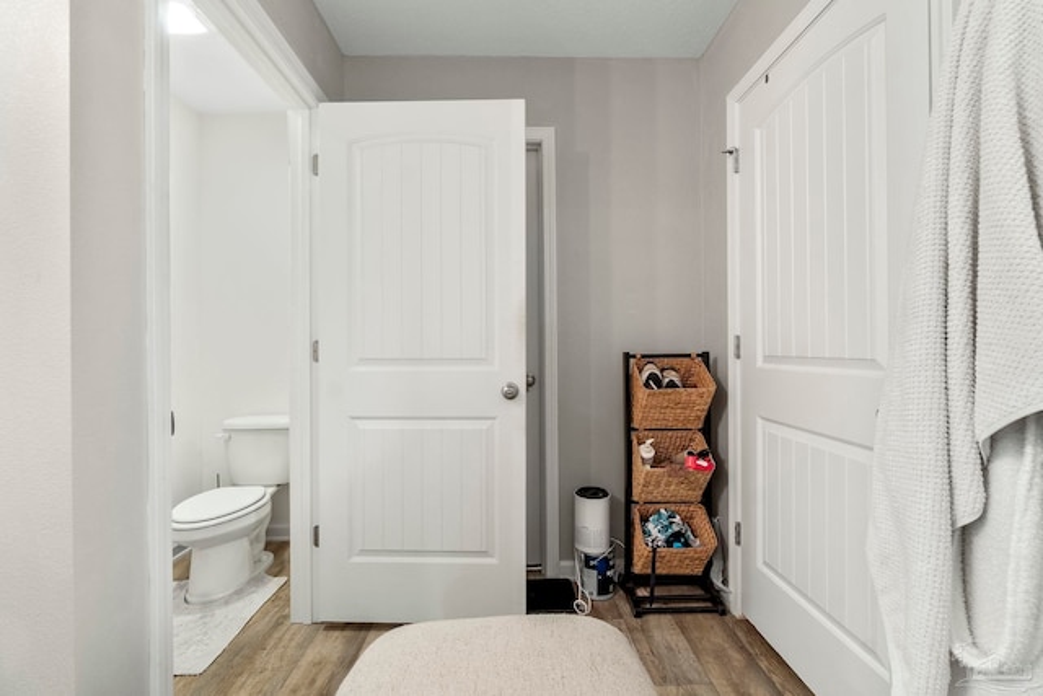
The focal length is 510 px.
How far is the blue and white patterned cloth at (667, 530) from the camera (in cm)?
213.1
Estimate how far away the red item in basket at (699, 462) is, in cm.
210.2
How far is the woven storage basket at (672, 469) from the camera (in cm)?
214.3
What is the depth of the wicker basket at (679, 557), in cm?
210.5
